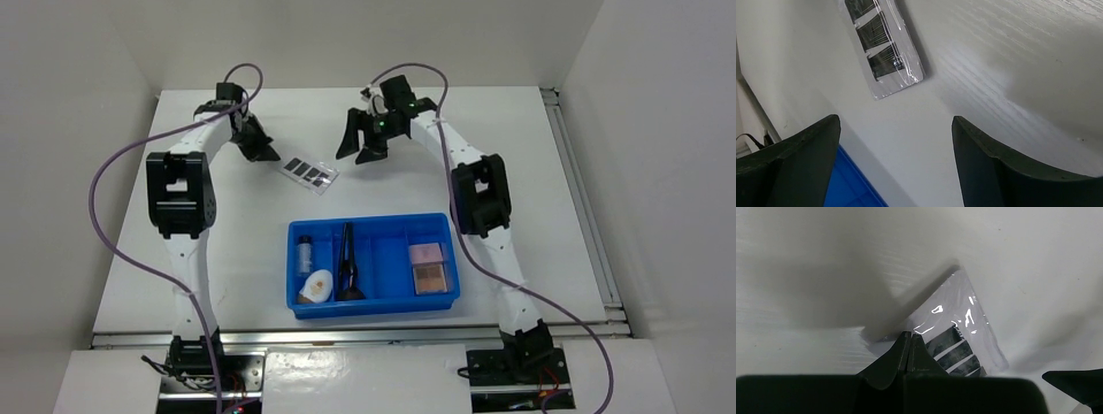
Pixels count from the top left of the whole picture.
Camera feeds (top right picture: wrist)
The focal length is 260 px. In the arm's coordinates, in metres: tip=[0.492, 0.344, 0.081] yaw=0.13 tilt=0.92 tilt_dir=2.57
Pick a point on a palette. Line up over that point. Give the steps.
Palette: at (880, 28)
Spot straight below the gripper: (951, 96)
Error right in the picture ≈ -0.076 m
Error up in the picture ≈ 0.041 m
Picture right, in the arm's axes = (cos(yaw), sin(yaw)) = (cos(0.13), sin(0.13)) = (0.992, 0.130)
Picture up, in the arm's axes = (-sin(yaw), cos(yaw)) = (-0.130, 0.992)
Move = error right × picture right + error up × picture up = -0.076 × (0.992, 0.130) + 0.041 × (-0.130, 0.992) = (-0.081, 0.031) m
Target = tip + move = (0.492, 0.344) + (-0.081, 0.031) = (0.411, 0.375) m
Length of the move = √((-0.081)² + 0.031²) = 0.087 m
Lined up already (within 0.02 m)? 0.087 ≥ 0.02, so no
